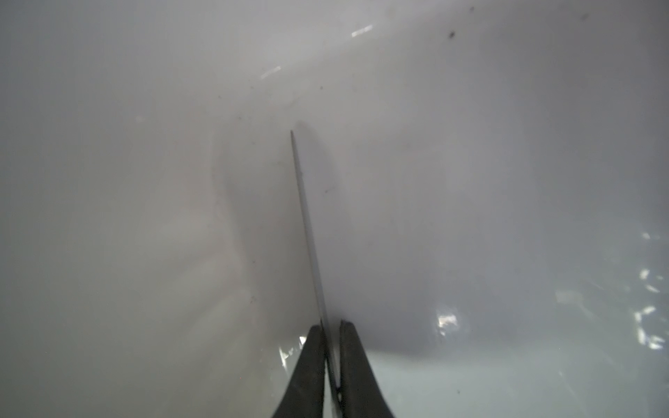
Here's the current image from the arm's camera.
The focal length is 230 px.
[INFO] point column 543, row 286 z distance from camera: 0.080 m
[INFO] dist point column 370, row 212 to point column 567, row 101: 0.066 m
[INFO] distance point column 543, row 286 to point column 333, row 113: 0.090 m
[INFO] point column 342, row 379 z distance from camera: 0.073 m
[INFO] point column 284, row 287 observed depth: 0.095 m
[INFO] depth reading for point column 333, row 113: 0.080 m
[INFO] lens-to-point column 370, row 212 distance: 0.085 m
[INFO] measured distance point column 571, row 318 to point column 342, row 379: 0.080 m
